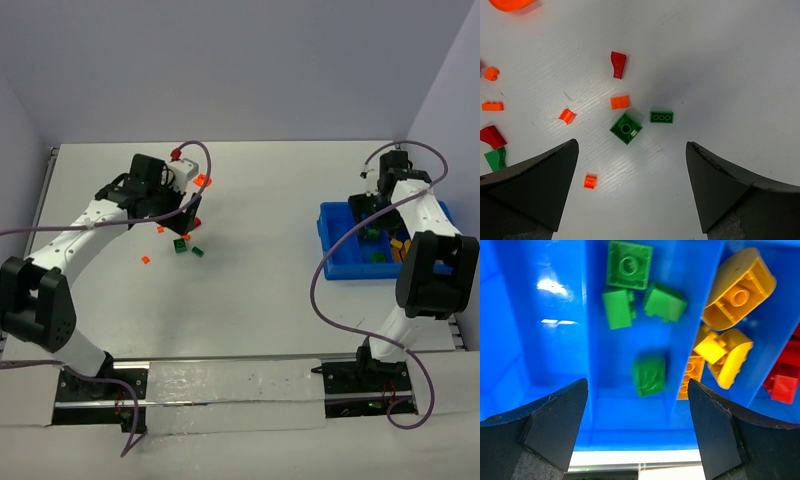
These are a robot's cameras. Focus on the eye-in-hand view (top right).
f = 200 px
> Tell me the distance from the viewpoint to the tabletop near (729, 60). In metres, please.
0.270 metres
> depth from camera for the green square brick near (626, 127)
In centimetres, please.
26.5 centimetres
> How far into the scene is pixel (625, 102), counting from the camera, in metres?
0.267 metres
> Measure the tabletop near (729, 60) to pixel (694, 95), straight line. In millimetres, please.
68 millimetres
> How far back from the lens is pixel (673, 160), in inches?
11.5 inches
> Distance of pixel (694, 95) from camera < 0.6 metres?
yes
